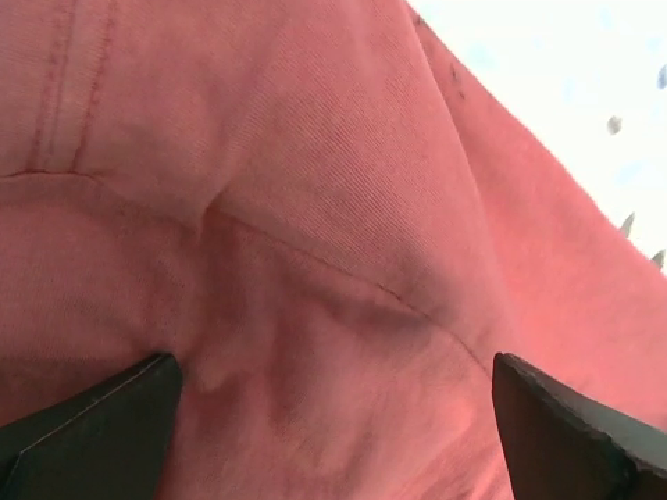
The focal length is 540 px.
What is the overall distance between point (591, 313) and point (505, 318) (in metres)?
0.077

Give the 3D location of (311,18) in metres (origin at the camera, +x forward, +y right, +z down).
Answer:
(0.128, -0.005, -0.054)

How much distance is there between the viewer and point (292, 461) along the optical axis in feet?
0.507

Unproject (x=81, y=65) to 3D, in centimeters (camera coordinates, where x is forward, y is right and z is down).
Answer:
(11.2, -5.0, -3.7)

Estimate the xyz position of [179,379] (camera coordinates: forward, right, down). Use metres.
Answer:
(0.149, -0.042, 0.036)

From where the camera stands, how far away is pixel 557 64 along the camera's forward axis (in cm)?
18.8

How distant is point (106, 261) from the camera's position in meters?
0.130

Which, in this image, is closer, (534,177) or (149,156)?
(149,156)

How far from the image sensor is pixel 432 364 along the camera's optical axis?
17.0cm

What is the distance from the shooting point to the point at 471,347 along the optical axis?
17.7 centimetres

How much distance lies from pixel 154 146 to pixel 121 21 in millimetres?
25

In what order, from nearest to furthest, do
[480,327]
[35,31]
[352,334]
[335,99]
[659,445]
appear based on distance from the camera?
[659,445]
[35,31]
[335,99]
[352,334]
[480,327]

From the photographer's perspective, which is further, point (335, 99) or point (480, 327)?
point (480, 327)

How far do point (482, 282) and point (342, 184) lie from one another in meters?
0.065

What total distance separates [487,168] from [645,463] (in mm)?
126

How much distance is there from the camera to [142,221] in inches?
5.22

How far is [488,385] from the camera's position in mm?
190

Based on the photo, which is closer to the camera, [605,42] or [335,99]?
[335,99]

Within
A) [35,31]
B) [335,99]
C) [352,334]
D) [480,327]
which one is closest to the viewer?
[35,31]

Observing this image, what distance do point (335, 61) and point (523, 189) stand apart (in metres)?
0.095

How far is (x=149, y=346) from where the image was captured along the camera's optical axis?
0.139 metres

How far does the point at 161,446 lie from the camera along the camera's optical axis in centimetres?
13.6
